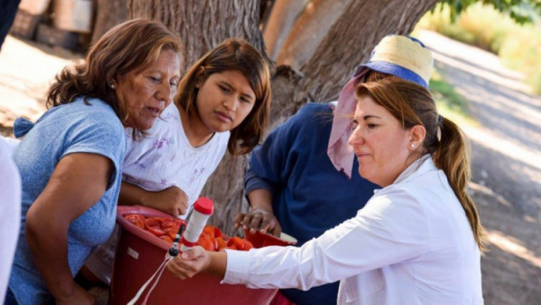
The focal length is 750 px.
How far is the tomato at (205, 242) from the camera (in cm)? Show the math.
Opposite edges: (197, 241), (217, 247)
Actual size ≈ 7.3 cm
Size in the image = √((217 − 197)² + (247 − 241)²) = 21 px
Distance = focal length × actual size / size in the image = 750 × 7.3 / 21 = 260.7 cm
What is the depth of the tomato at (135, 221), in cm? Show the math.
Opposite edges: (124, 218), (144, 222)
Actual size ≈ 6.7 cm
Size in the image = √((144 − 124)² + (222 − 218)²) = 20 px
Distance = focal length × actual size / size in the image = 750 × 6.7 / 20 = 251.2 cm
